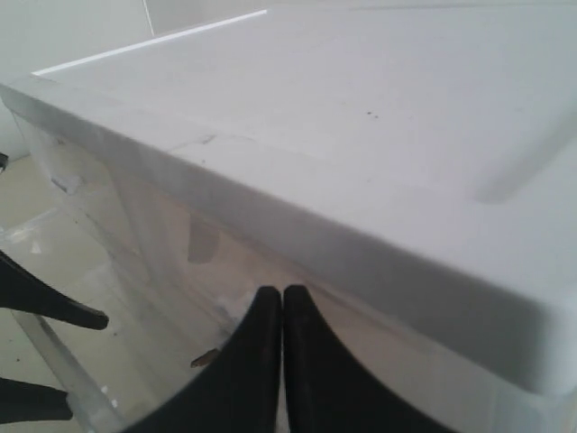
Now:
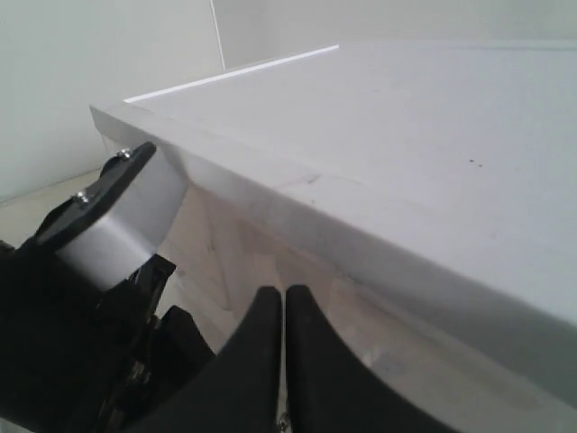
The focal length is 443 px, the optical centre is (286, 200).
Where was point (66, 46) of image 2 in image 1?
out of view
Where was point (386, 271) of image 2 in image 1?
[271, 225]
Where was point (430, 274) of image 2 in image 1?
[307, 223]
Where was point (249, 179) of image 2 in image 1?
[143, 144]
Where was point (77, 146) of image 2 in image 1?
[6, 131]
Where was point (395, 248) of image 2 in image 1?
[275, 200]
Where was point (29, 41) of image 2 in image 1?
out of view
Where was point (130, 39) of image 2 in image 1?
[54, 13]
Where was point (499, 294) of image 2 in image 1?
[364, 235]
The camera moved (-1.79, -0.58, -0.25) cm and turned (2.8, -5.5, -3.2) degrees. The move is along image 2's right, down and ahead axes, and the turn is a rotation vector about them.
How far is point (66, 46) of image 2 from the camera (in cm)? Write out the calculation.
Same point in image 1: out of view, so can't triangulate
Depth by eye ≈ 75.6 cm
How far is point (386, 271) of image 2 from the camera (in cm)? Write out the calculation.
Same point in image 1: (271, 225)
Lens distortion: small
With the camera's turn undone = (271, 225) rotated by (-2.8, 5.5, 3.2) degrees = (312, 247)
Parallax in x = 312 - 386 = -74 px
Pixels from centre = 312 - 286 = 26 px
Depth = (focal length × move right - pixels from centre × move ahead) / parallax = (443 × (-1.79) - 26 × (-0.25)) / (-74) = (-792.97 - (-6.5)) / (-74) = -786.47 / (-74) = 10.6 cm
